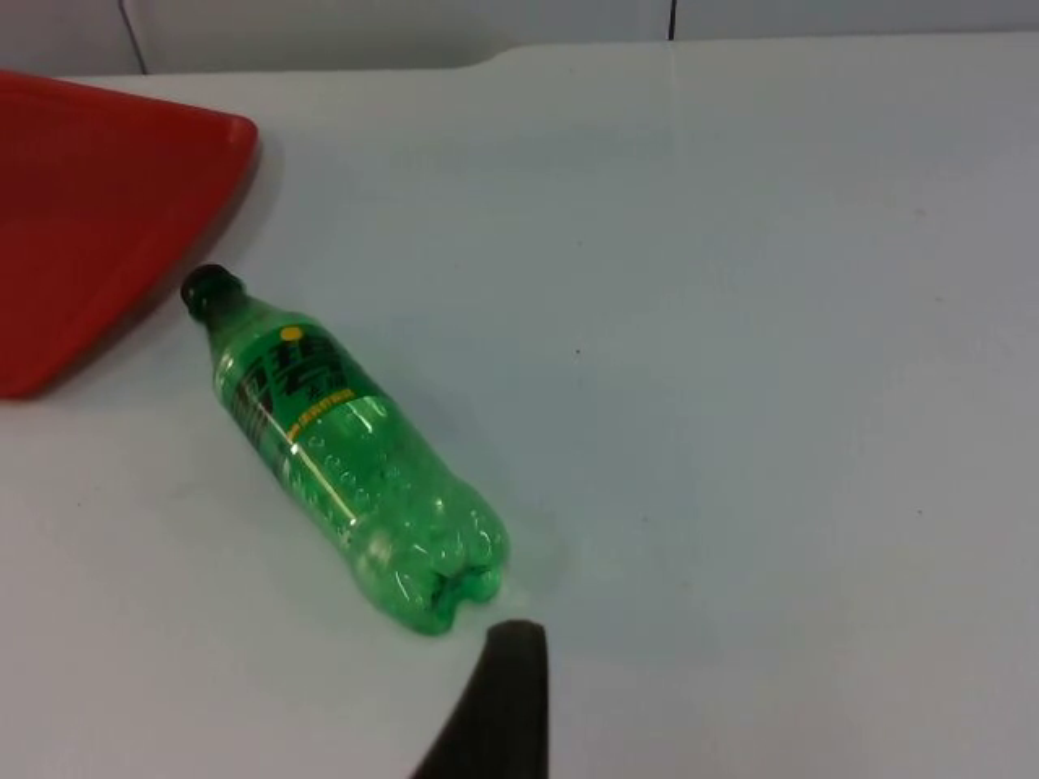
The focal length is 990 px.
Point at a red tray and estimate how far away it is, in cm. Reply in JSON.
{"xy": [117, 179], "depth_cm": 63.6}
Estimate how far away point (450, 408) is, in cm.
51.1
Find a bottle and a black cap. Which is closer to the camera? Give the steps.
Bottle: at (424, 542), depth ≈ 40.9 cm
Black cap: at (211, 283), depth ≈ 52.3 cm
Compare the depths: 40.9 < 52.3
Answer: bottle
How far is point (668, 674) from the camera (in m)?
0.412
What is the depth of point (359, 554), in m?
0.422
